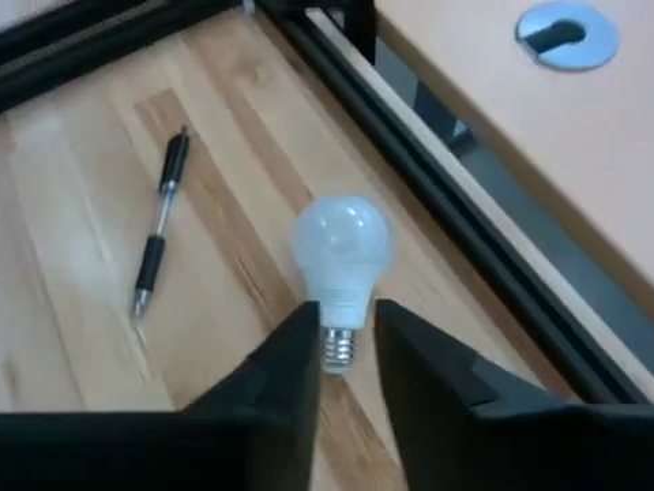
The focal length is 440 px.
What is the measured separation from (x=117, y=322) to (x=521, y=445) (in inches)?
10.74

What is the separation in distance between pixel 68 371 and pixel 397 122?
26.4 cm

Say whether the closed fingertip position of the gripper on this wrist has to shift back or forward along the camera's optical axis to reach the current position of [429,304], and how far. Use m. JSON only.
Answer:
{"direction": "forward", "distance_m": 0.160}

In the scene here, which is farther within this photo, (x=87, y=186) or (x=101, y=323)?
(x=87, y=186)

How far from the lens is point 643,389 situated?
0.232m

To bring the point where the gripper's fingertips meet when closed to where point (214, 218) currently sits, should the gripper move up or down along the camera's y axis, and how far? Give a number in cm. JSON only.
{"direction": "up", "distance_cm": 3.6}

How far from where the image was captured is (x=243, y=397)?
61mm

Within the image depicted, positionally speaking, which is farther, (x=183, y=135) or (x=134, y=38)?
(x=134, y=38)

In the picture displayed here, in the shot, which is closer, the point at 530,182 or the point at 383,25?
the point at 530,182

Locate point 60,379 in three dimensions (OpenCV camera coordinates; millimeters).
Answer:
(-160, 81, 262)

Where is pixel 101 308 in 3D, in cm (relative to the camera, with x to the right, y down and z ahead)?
(-14.4, 4.0, 27.9)

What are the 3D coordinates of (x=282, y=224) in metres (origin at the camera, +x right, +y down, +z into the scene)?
(-0.030, -0.014, 0.299)

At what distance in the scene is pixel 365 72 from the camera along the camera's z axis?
13.08 inches

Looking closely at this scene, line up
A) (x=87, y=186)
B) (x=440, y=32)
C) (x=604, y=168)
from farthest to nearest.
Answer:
(x=440, y=32)
(x=87, y=186)
(x=604, y=168)

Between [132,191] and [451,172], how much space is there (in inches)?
8.75

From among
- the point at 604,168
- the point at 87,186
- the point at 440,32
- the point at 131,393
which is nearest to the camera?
the point at 131,393

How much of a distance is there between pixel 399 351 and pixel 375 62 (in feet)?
1.078

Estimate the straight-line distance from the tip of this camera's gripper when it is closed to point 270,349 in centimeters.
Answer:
3.7

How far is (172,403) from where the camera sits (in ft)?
0.829

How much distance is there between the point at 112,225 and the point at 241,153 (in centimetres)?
10.4

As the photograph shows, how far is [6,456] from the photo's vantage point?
33mm

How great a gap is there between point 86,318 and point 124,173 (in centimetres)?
10.9

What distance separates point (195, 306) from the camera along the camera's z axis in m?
0.277

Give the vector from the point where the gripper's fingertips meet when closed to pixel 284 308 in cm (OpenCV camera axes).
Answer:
(-3.5, 2.1, 16.4)

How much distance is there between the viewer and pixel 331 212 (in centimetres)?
25.2

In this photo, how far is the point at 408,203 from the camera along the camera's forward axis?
0.300m

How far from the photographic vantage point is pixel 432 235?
289 mm
